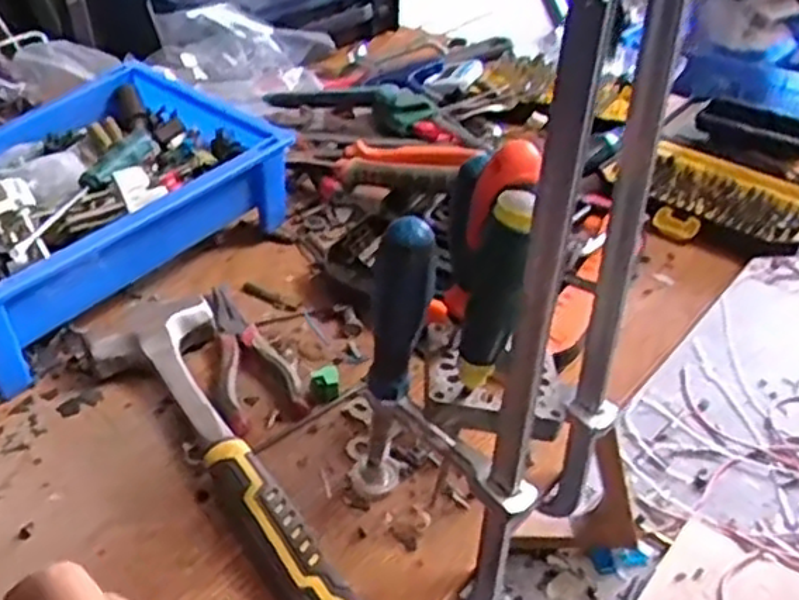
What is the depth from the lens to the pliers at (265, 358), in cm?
61.3
